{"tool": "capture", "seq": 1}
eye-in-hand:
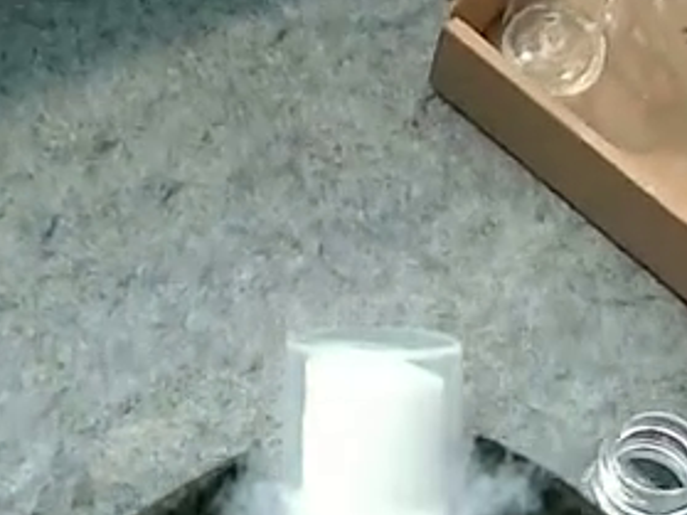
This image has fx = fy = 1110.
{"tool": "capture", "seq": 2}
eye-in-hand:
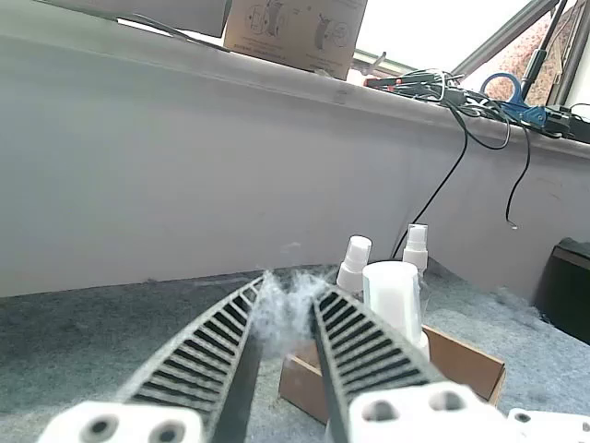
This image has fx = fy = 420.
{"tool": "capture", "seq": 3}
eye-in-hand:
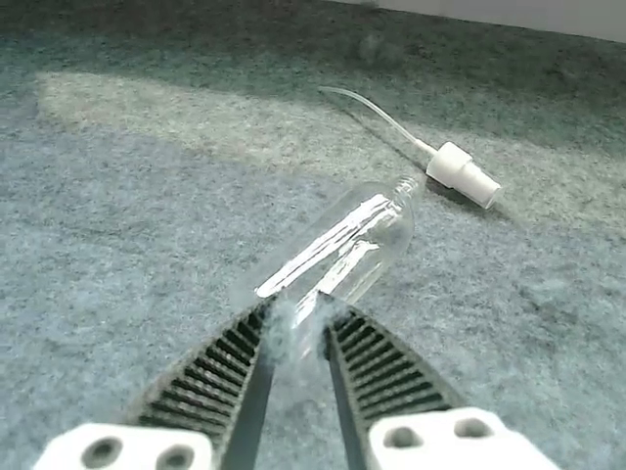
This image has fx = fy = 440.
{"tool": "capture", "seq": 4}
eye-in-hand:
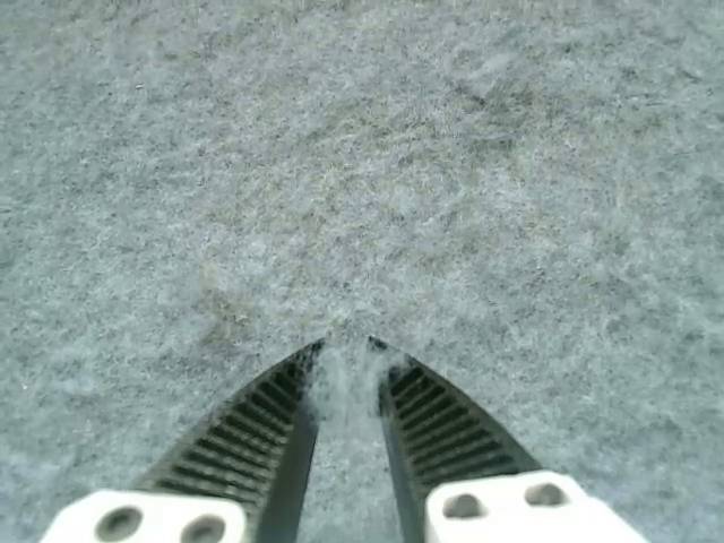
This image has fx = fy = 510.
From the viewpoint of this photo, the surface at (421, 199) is 18 cm away.
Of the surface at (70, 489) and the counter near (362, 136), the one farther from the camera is the counter near (362, 136).
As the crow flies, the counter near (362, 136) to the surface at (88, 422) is 14 cm.
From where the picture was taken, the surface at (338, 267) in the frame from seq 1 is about 37 cm away.
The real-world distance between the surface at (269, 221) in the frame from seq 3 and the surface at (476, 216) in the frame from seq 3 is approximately 12 cm.
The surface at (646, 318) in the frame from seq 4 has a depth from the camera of 16 cm.
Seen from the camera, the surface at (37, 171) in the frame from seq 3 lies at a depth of 26 cm.
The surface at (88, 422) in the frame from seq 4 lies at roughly 16 cm from the camera.
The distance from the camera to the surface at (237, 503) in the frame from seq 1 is 12 cm.
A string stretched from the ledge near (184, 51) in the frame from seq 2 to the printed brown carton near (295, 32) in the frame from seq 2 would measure 17 cm.
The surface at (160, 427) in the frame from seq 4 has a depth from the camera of 16 cm.
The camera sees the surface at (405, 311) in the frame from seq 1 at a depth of 37 cm.
